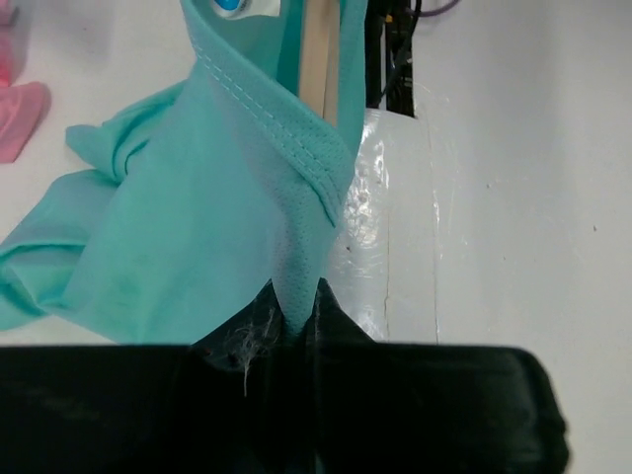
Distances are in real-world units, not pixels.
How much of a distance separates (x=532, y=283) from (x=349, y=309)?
0.231m

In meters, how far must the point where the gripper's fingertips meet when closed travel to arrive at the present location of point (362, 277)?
0.279

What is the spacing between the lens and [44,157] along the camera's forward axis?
397mm

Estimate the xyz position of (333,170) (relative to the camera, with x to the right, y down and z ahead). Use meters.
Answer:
(0.004, -0.018, 0.098)

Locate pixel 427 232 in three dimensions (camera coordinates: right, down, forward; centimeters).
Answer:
(12.8, -0.9, 44.8)

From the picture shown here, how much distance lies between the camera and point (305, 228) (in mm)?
99

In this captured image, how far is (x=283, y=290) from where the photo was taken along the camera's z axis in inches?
4.10

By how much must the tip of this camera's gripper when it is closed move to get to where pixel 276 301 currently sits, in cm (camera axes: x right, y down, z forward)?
(-0.5, 0.0, -4.0)

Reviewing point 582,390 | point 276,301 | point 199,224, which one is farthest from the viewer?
point 582,390

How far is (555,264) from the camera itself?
47.2cm

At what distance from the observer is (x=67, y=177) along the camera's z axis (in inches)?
15.20

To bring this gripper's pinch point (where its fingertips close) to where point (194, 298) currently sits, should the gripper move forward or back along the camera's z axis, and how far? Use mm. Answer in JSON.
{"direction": "forward", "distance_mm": 179}

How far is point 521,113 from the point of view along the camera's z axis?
0.505 metres

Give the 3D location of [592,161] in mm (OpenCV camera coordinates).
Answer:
(368, -105, 509)

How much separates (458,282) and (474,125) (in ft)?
0.665

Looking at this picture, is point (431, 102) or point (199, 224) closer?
point (199, 224)

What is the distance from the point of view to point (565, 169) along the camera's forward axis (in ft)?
1.642

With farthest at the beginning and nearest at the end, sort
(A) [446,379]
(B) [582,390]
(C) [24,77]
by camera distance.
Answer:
(B) [582,390], (C) [24,77], (A) [446,379]

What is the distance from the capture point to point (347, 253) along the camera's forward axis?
424 mm

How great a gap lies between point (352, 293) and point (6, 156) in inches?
14.88

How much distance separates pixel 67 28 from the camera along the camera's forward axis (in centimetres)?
42.6

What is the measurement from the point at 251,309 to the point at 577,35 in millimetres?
662

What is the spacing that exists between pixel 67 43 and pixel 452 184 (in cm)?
46.7

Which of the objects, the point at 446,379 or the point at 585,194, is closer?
the point at 446,379

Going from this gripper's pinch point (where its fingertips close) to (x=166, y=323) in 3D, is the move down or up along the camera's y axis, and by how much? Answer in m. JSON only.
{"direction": "down", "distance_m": 0.055}

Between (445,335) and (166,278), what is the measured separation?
30.0cm

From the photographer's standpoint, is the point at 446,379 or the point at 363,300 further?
the point at 363,300
